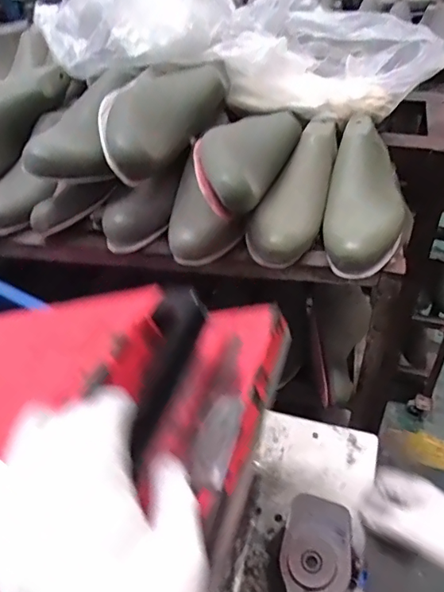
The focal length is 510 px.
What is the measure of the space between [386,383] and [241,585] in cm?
117.0

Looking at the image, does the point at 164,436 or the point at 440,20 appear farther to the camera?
the point at 440,20

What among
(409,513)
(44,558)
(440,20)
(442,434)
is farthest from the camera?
(442,434)

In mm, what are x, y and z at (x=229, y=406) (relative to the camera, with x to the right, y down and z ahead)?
(5, 83, 381)

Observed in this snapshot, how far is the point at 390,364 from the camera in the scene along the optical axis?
1546mm

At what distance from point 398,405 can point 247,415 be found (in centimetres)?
139.3

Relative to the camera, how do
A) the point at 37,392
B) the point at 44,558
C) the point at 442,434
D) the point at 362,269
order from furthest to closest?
the point at 442,434 > the point at 362,269 > the point at 37,392 > the point at 44,558

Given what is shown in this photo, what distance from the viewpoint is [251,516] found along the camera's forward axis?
569 mm

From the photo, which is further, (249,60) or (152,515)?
(249,60)

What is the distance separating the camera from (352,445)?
625 millimetres

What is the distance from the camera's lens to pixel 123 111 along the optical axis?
560 mm

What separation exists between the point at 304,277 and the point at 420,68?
0.336 m

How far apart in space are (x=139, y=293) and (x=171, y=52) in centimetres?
41.2

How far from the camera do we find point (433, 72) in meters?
0.690

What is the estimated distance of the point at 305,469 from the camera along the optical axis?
0.608m

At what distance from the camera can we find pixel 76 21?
691 millimetres

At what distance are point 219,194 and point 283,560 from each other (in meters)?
0.358

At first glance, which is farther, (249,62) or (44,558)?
(249,62)

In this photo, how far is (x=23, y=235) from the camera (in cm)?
65.5

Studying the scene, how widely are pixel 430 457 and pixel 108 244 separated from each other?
1328mm

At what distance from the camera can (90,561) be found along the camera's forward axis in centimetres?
24.2

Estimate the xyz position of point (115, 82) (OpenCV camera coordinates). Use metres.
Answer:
(-0.135, -0.270, 0.644)

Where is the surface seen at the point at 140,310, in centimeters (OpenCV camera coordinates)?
(-6.1, 1.1, 38.0)
